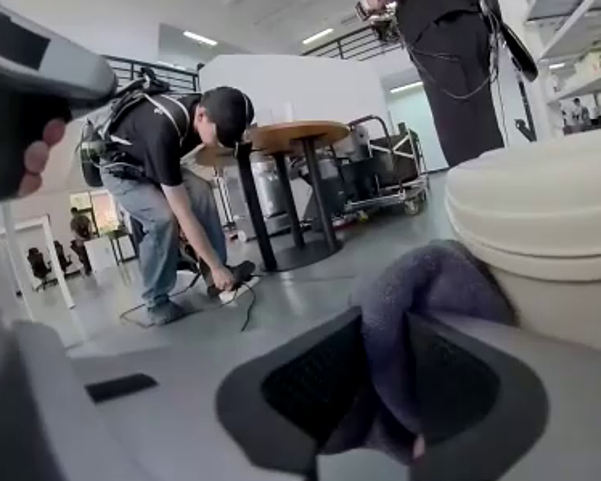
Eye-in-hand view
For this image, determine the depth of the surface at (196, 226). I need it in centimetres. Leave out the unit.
111.5
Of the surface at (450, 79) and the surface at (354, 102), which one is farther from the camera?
surface at (354, 102)
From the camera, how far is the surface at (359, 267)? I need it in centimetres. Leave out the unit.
114.7
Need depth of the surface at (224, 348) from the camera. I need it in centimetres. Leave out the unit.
82.5
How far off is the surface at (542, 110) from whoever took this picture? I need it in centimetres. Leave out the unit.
125.4
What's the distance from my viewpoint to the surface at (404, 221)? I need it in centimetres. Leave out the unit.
169.9
